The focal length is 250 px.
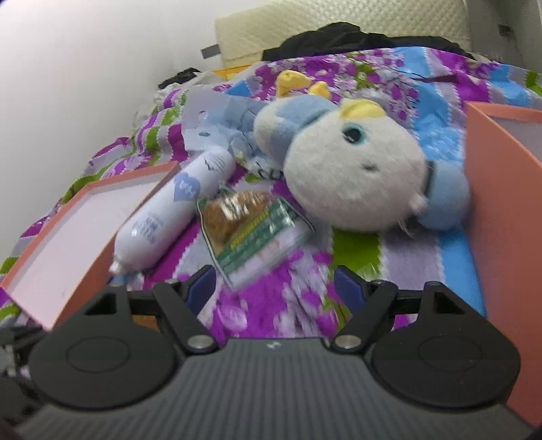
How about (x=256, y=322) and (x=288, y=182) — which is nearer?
(x=256, y=322)

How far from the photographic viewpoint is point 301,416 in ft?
0.111

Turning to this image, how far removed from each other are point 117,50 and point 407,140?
5.976 ft

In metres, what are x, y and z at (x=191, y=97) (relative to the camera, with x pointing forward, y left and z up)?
(0.367, 0.136, 0.183)

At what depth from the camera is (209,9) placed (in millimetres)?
1438

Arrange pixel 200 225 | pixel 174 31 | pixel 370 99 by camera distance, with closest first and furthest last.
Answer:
pixel 200 225 → pixel 370 99 → pixel 174 31

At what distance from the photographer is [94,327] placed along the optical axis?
0.051m

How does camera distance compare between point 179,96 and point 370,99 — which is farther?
point 179,96

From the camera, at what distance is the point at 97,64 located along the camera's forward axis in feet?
3.441

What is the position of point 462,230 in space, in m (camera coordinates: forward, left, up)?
(0.195, -0.183, -0.021)

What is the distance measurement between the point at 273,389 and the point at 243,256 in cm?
20.0

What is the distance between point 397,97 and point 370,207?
12.28 inches

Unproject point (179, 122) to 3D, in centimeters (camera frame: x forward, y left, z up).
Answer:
(60.3, 25.3, 22.9)

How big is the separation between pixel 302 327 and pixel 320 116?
0.627ft

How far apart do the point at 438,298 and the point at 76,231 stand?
54.6 centimetres

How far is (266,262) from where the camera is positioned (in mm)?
226

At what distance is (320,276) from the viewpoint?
0.203 meters

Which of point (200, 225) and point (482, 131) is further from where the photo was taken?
point (200, 225)

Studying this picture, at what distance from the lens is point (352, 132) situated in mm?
191

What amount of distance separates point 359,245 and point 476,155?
136 millimetres

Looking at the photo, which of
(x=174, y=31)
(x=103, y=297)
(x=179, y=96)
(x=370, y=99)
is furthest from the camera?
(x=174, y=31)

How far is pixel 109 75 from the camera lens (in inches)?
45.95

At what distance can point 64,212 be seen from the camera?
431mm
